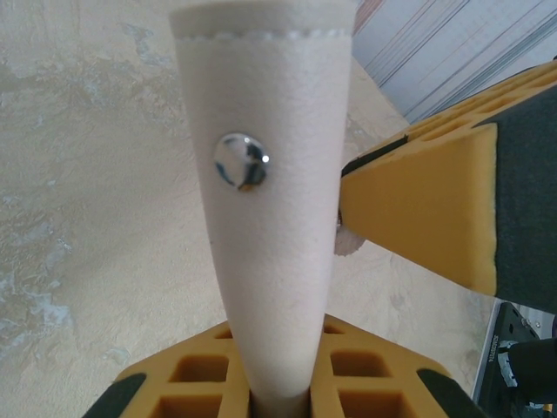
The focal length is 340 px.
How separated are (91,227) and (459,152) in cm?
23.4

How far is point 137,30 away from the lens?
0.345 m

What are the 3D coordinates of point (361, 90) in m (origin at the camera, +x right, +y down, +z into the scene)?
(0.141, -0.190, 0.550)

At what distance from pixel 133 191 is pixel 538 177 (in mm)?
254

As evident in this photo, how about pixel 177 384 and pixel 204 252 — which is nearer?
pixel 177 384

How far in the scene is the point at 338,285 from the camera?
0.327 meters

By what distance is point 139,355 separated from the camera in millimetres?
211

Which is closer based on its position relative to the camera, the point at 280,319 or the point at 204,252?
the point at 280,319

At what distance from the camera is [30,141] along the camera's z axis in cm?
23.7

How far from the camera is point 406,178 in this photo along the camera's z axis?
75 millimetres

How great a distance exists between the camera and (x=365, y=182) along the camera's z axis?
84 mm

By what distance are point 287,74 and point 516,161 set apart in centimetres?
4.9

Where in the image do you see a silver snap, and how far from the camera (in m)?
(241, 161), 0.045 m

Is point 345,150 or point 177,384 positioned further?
point 345,150

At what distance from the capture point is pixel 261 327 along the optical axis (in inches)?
2.14

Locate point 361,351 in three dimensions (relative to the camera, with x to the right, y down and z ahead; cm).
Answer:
(1.8, 3.0, 6.9)

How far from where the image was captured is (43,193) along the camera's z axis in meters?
0.226

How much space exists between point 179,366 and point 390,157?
66mm

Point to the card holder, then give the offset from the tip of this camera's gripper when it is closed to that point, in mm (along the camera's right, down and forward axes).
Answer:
[270, 174], offset (-1, -39, -48)
